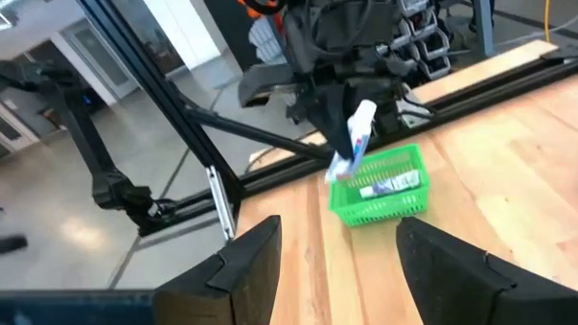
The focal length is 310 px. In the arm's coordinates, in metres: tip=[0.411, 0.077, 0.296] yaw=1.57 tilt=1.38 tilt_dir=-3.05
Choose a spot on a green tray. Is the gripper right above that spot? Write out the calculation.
Green tray: at (360, 211)
Going straight down, the gripper lands: below the picture
Offset right in the picture ≈ -0.036 m
Offset up in the picture ≈ 0.288 m
Picture right, in the arm's axes = (cos(yaw), sin(yaw)) = (cos(1.57), sin(1.57)) = (0.001, 1.000)
Picture up, in the arm's axes = (-sin(yaw), cos(yaw)) = (-1.000, 0.001)
Move = offset right × picture right + offset up × picture up = -0.036 × (0.001, 1.000) + 0.288 × (-1.000, 0.001) = (-0.288, -0.036) m
New position = tip + move = (0.411, 0.077) + (-0.288, -0.036) = (0.123, 0.041) m
Length of the move = √((-0.288)² + (-0.036)²) = 0.290 m
Lined up (within 0.02 m)? 0.290 ≥ 0.02, so no
